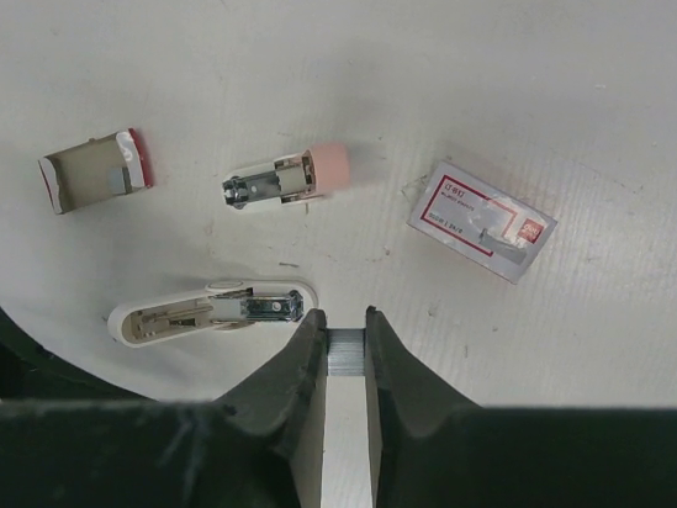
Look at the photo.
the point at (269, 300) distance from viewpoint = 293 mm
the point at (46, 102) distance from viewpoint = 324 mm
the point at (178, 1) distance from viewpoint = 289 mm
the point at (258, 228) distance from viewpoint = 297 mm
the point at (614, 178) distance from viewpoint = 241 mm
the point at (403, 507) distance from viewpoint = 61 mm
